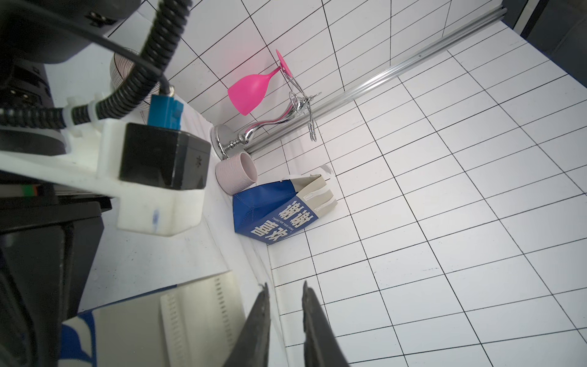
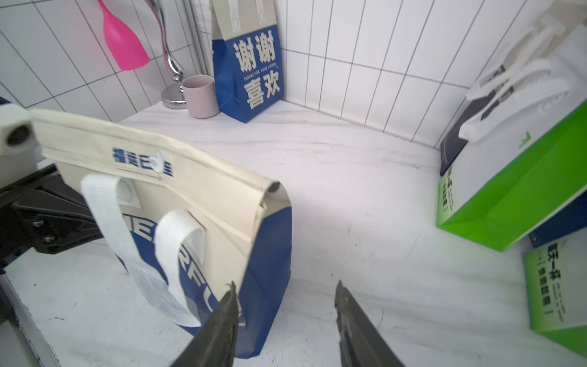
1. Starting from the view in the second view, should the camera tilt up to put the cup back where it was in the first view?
Yes.
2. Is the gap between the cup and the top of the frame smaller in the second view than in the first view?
Yes.
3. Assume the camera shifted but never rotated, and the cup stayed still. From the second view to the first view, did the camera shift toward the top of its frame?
Yes.
